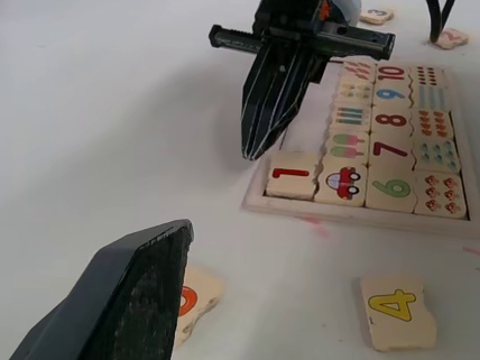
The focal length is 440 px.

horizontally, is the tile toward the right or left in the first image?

Right.

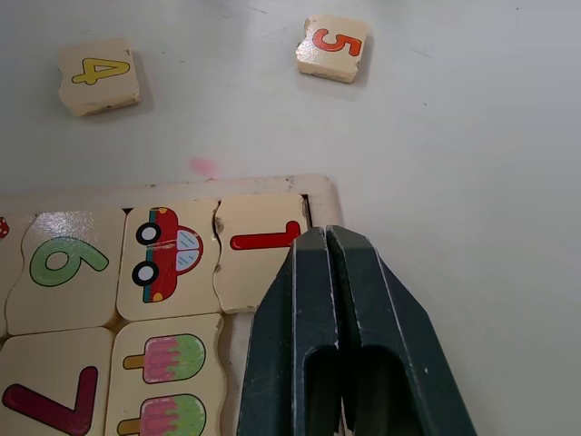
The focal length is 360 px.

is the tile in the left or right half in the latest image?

Left.

